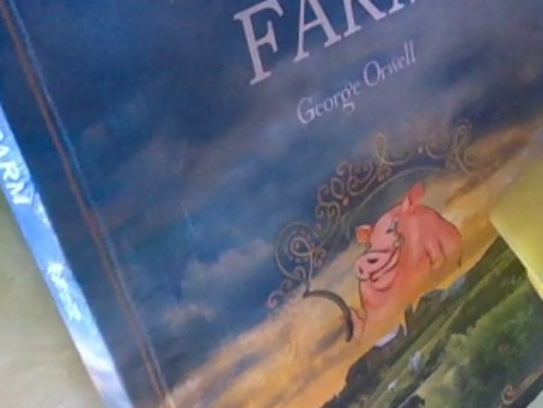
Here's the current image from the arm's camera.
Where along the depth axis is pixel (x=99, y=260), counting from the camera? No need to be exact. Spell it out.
eleven centimetres
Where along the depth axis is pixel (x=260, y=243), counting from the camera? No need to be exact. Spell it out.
thirteen centimetres
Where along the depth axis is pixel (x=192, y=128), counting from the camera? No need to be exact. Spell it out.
twelve centimetres
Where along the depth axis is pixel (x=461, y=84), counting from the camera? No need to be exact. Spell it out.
sixteen centimetres
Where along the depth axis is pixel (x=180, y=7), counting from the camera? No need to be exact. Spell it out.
eleven centimetres
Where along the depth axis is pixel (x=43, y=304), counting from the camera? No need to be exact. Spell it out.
twelve centimetres
